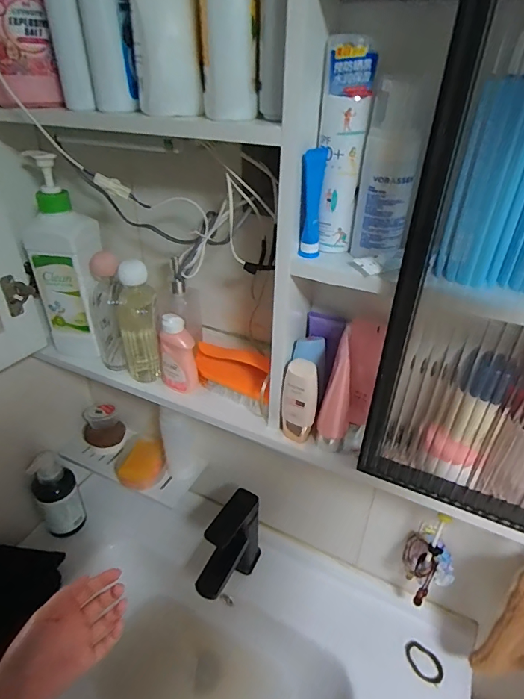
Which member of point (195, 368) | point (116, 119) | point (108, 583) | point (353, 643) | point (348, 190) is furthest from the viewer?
point (353, 643)

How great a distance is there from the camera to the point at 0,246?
21.69 inches

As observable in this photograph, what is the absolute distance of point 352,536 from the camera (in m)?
0.714

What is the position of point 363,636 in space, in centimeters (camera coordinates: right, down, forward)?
(16.6, 47.2, 68.5)

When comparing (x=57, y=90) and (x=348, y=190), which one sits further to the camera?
(x=57, y=90)

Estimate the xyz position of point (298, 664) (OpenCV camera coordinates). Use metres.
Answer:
(0.060, 0.520, 0.688)

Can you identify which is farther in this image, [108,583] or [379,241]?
[108,583]

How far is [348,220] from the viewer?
40.4 cm

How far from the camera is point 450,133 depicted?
0.948ft

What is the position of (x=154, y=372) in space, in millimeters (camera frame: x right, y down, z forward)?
(-157, 33, 605)

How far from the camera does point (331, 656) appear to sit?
2.224 ft

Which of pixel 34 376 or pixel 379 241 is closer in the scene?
pixel 379 241

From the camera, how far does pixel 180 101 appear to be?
41.0 centimetres

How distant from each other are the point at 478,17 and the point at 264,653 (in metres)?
0.855

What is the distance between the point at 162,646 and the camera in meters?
0.699

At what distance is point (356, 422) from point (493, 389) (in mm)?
149

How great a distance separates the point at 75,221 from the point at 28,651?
0.476 metres

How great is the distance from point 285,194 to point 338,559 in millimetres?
651

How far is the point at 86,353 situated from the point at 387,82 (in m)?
0.511

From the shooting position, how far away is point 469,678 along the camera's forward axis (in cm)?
62.1

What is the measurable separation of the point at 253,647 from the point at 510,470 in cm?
56.2

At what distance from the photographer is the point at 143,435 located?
0.808 metres

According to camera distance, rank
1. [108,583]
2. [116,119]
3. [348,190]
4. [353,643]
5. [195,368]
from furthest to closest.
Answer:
[353,643] → [195,368] → [108,583] → [116,119] → [348,190]
